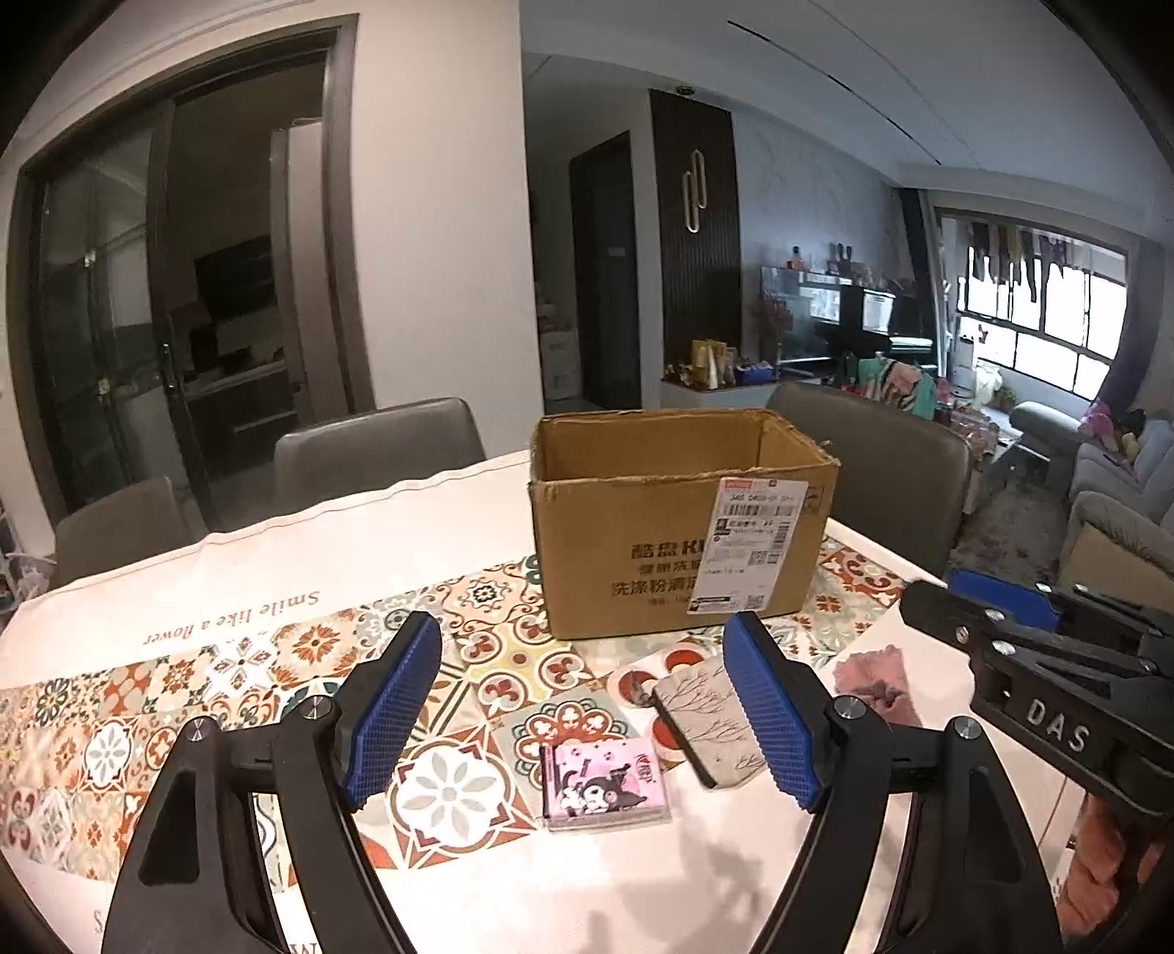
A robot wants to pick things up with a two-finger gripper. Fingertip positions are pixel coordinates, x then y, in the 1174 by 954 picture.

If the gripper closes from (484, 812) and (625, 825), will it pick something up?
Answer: No

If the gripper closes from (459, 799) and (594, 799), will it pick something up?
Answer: No

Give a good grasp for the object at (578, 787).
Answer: [[534, 795], [671, 790]]

